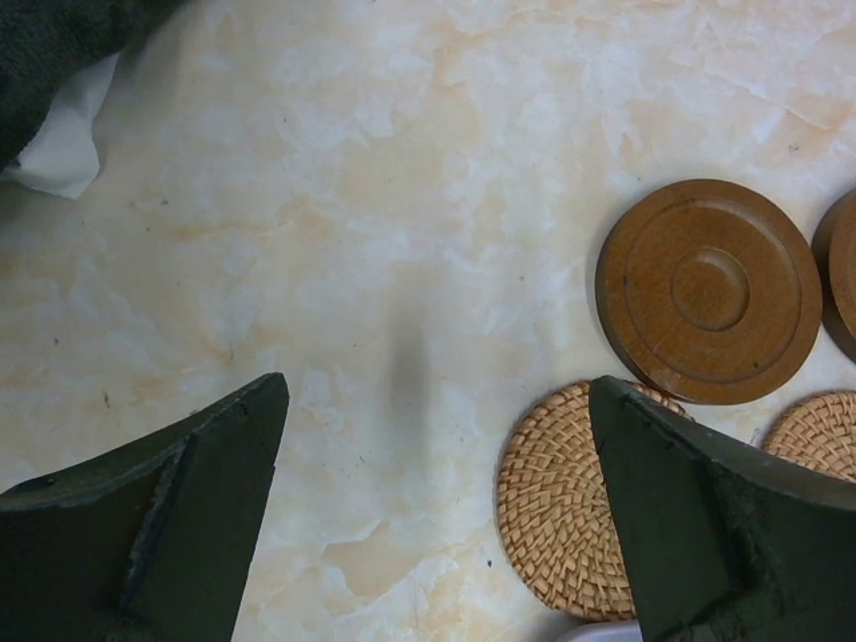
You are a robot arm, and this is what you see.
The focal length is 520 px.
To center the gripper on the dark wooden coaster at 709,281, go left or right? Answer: right
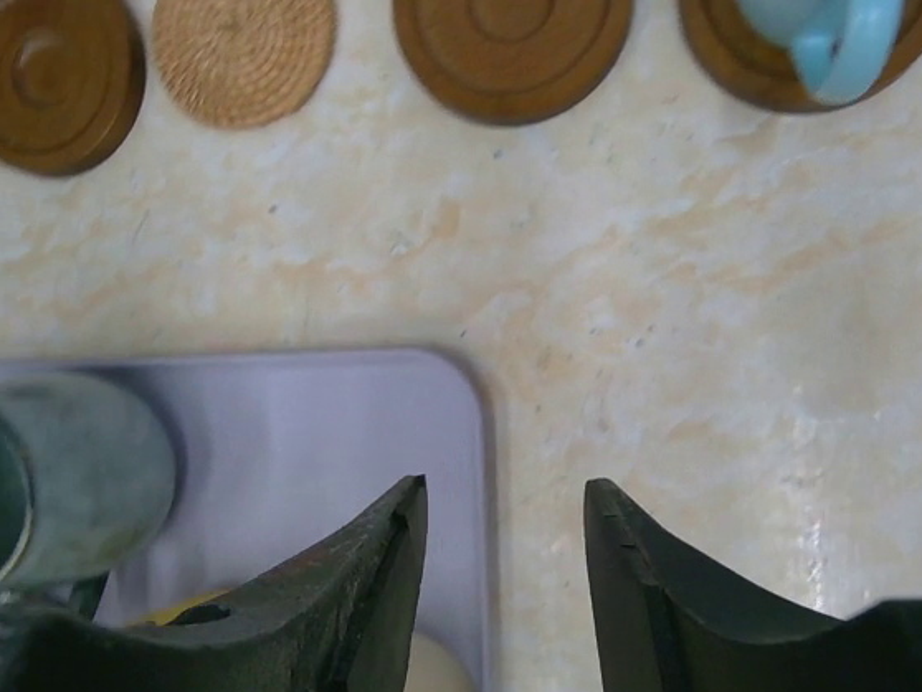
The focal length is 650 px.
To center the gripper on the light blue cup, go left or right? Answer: right
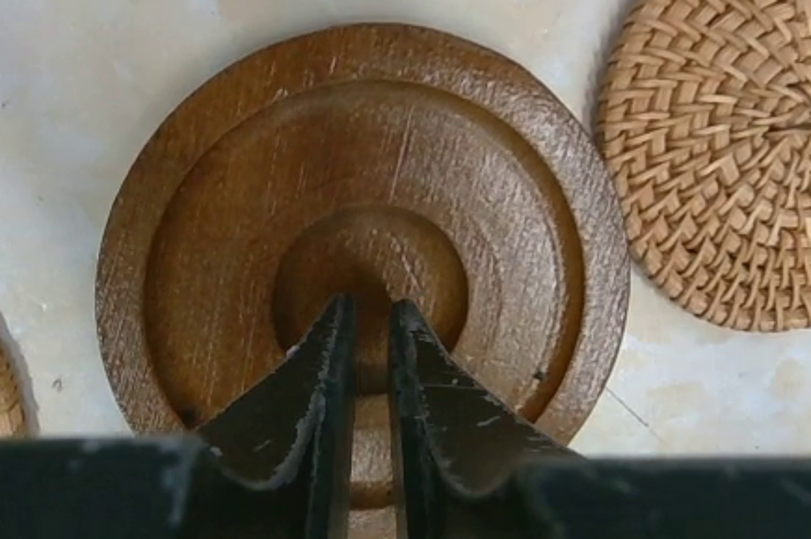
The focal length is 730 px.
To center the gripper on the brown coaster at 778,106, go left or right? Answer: right
